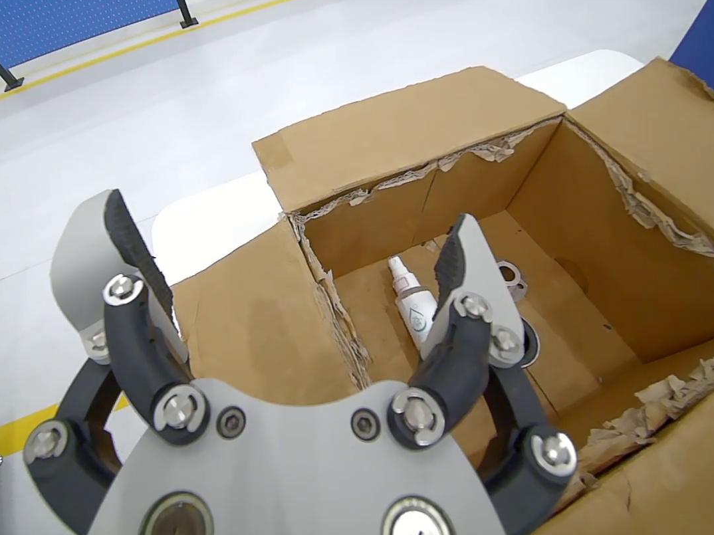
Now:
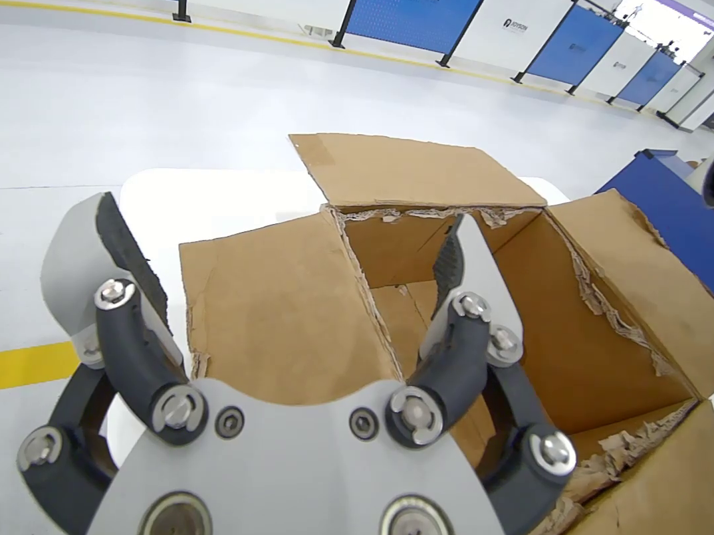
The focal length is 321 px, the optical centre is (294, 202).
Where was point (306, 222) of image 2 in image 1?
[266, 236]
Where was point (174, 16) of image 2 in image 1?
[182, 25]
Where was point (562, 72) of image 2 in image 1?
out of view
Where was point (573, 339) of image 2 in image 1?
[631, 258]
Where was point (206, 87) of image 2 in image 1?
[230, 81]
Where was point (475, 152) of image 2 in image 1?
[474, 72]
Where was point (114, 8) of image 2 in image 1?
[130, 42]
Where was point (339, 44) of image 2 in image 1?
out of view
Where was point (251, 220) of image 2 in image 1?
[264, 222]
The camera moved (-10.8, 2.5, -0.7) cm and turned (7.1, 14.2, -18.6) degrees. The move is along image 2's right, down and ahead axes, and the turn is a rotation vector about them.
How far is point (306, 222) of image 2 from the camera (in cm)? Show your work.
Match in image 1: (266, 236)
Lens distortion: small
With the camera's turn undone = (266, 236) rotated by (-7.1, -14.2, 18.6) degrees = (165, 254)
Parallax in x = 165 - 306 = -141 px
Pixels from centre = 165 - 294 = -129 px
Depth = (focal length * move right - pixels from centre * move ahead) / parallax = (321 * (-10.8) - (-129) * (-0.7)) / (-141) = (-3466.8 - 90.3) / (-141) = -3557.1 / (-141) = 25.2 cm
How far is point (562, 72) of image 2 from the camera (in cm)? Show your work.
Match in image 1: out of view, so can't triangulate
Estimated depth: about 457.1 cm
